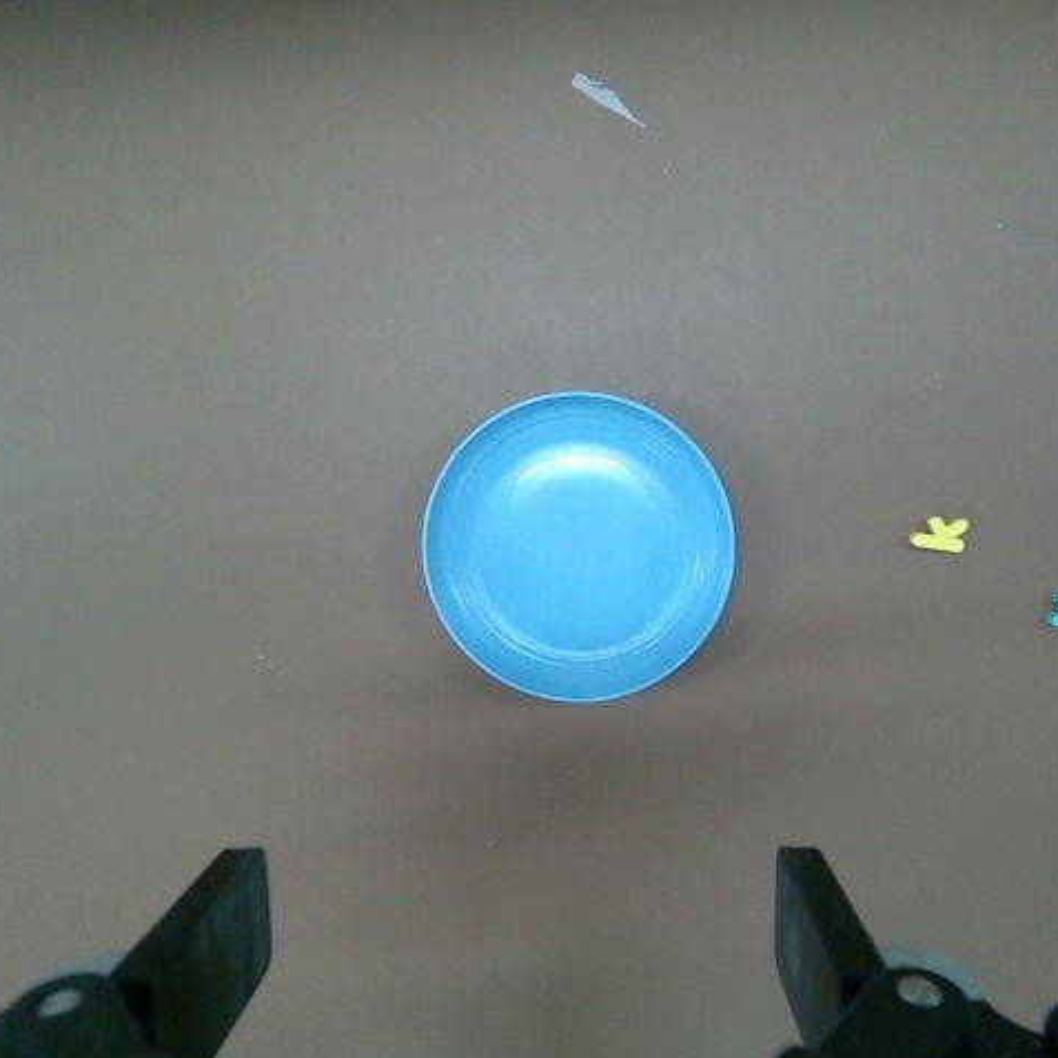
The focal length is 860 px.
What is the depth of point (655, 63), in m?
0.538
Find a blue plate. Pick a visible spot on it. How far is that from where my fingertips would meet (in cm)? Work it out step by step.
Where the fingertips would meet: at (525, 866), depth ~ 16.4 cm
Blue plate: at (580, 526), depth ~ 55.9 cm
Ahead = object depth - fingertip depth = 55.9 - 16.4 = 39.5 cm
Right of the fingertips ~ 1.1 cm
Down from the fingertips ~ -7.2 cm
Total distance = sqrt(ahead**2 + right**2 + down**2) = sqrt(39.5**2 + 1.1**2 + (-7.2)**2) = 40.2 cm
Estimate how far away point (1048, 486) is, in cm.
55.3
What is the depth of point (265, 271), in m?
0.558
